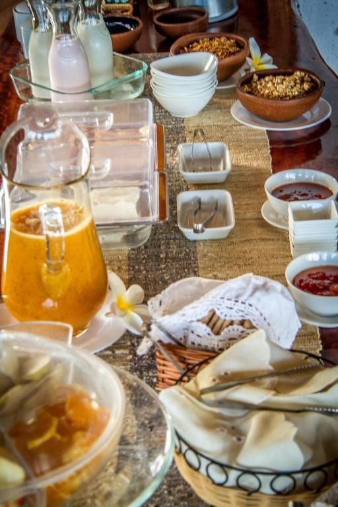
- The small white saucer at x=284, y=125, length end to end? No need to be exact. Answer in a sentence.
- The length of the small white saucer at x=284, y=125 is about 0.2 m.
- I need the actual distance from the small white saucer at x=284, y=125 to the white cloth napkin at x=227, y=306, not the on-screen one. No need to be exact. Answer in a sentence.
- From the small white saucer at x=284, y=125 to the white cloth napkin at x=227, y=306 it is 0.9 m.
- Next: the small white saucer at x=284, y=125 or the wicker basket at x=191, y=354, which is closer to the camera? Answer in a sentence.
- The nearer to the camera, of the small white saucer at x=284, y=125 and the wicker basket at x=191, y=354, is the wicker basket.
